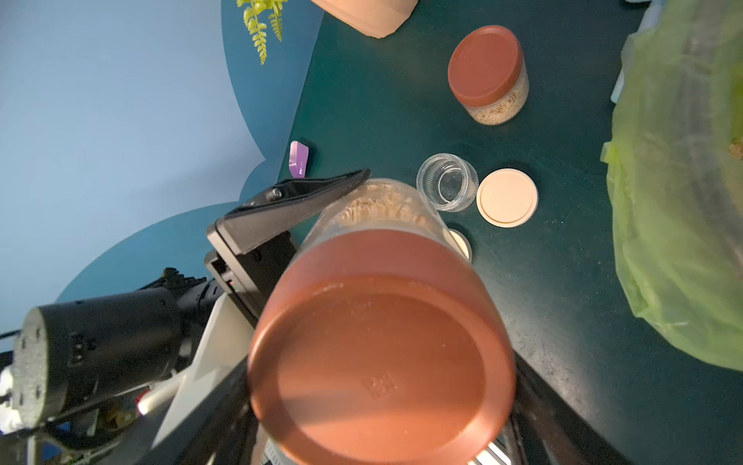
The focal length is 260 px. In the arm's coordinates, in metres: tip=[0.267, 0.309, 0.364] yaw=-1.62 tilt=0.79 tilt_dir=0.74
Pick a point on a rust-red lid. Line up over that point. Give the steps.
Rust-red lid: pixel (383, 376)
Spot straight below the gripper: (373, 365)
Gap right in the picture ≈ 0.014 m
Gap up in the picture ≈ 0.007 m (measured parallel to the ground, though from here the point appears below the landing spot)
Picture right, in the arm's axes = (cos(yaw), sin(yaw)) = (cos(-1.62), sin(-1.62)) = (-0.049, -0.999)
Picture up, in the arm's axes = (-sin(yaw), cos(yaw)) = (0.999, -0.049)
Move = gap right × picture right + gap up × picture up = 0.014 × (-0.049, -0.999) + 0.007 × (0.999, -0.049) = (0.006, -0.014) m
Target = tip + move = (0.267, 0.309) + (0.006, -0.014) = (0.273, 0.295) m
Distance to move = √(0.006² + (-0.014)²) = 0.015 m
Lined up to begin with (within 0.02 m)? 0.015 < 0.02, so yes
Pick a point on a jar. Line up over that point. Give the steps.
Jar: pixel (488, 80)
Spot straight below the gripper: (373, 365)
Gap right in the picture ≈ -0.005 m (measured parallel to the ground, though from here the point appears right of the landing spot)
Gap up in the picture ≈ 0.211 m
Picture right, in the arm's axes = (cos(yaw), sin(yaw)) = (cos(-1.62), sin(-1.62)) = (-0.049, -0.999)
Picture up, in the arm's axes = (-sin(yaw), cos(yaw)) = (0.999, -0.049)
Move = gap right × picture right + gap up × picture up = -0.005 × (-0.049, -0.999) + 0.211 × (0.999, -0.049) = (0.211, -0.005) m
Target = tip + move = (0.267, 0.309) + (0.211, -0.005) = (0.478, 0.304) m
Distance to move = √(0.211² + (-0.005)²) = 0.211 m
Lined up to begin with (within 0.02 m)? 0.211 ≥ 0.02, so no
